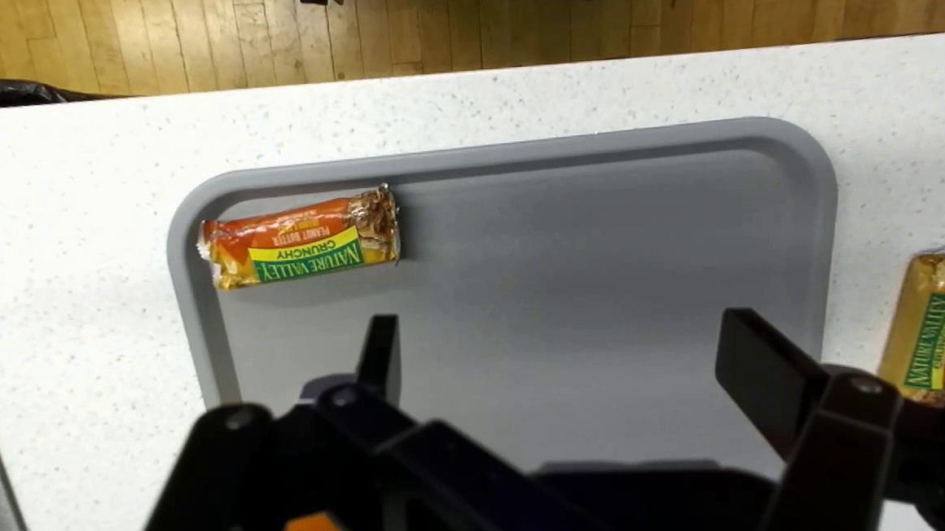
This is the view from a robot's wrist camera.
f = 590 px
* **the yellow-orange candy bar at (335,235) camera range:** 35.8 cm
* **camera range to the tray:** 38.4 cm
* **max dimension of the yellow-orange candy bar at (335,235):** 11.8 cm
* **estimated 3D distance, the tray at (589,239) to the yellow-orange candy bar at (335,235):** 16.1 cm
